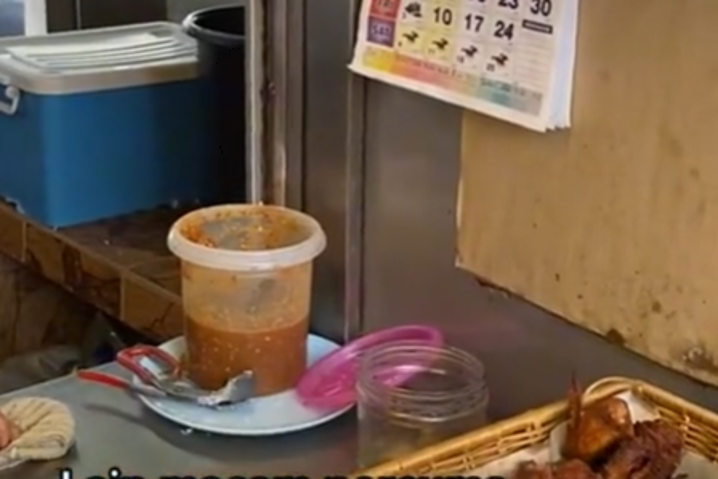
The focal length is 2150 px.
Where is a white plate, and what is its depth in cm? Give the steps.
Location: (249, 410)
Edges: (148, 409), (351, 407)
Apparent size = sqrt((351 - 148)**2 + (409 - 407)**2) = 203 px
True size ~ 20.6 cm
Depth = focal length * true size / apparent size = 2150 * 20.6 / 203 = 218.2 cm
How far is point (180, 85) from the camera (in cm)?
271.2
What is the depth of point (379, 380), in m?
2.14
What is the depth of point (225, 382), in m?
2.22
